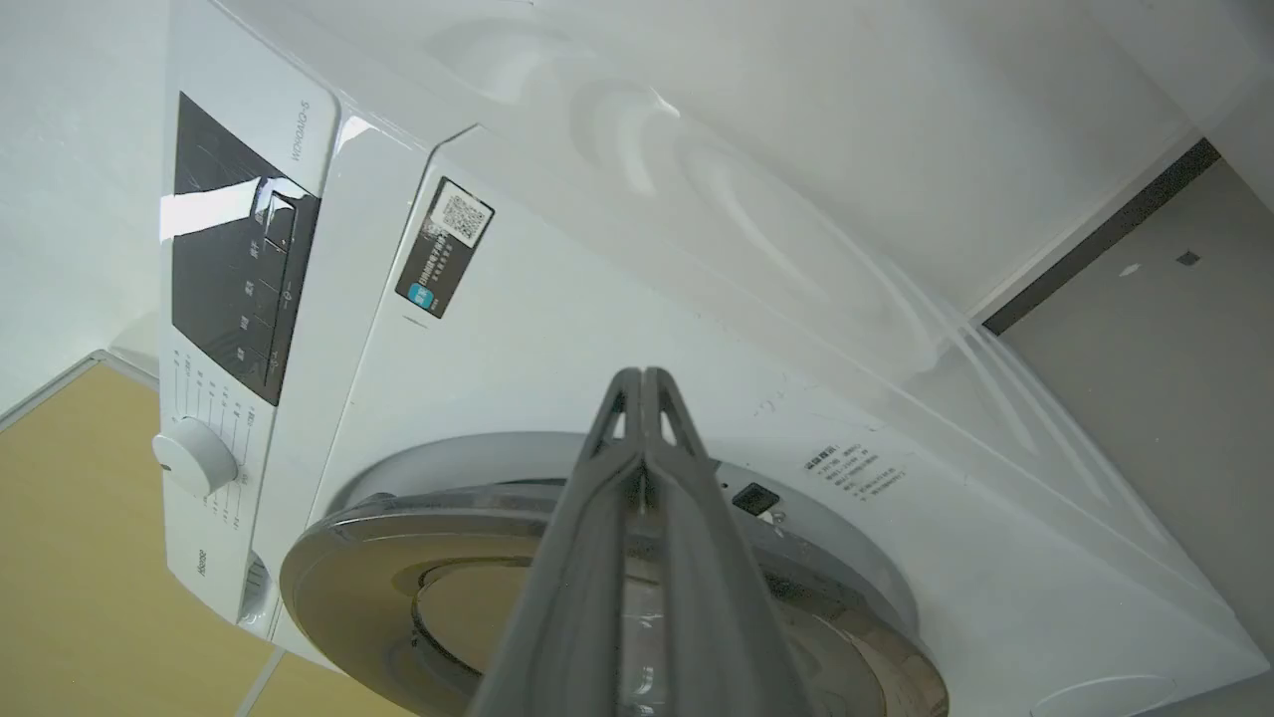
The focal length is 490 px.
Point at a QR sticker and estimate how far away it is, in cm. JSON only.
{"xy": [444, 247], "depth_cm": 21.7}
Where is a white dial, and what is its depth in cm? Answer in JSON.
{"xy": [193, 457], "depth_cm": 32.1}
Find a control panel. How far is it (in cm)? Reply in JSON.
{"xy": [240, 269], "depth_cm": 24.9}
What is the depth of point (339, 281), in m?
0.238
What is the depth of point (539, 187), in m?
0.222
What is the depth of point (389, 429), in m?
0.292
